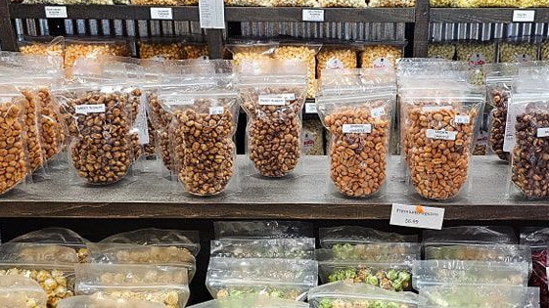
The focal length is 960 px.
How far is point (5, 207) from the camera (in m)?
1.386
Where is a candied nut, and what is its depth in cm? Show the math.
Position in the image: (438, 148)
Edges: (436, 198), (439, 104)
Size in pixels = sqrt((439 - 436)**2 + (198 - 104)**2) = 94 px
True size ~ 13.7 cm
Depth = focal length * true size / size in pixels = 960 * 13.7 / 94 = 139.9 cm
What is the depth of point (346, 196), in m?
1.416
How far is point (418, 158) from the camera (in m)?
1.386
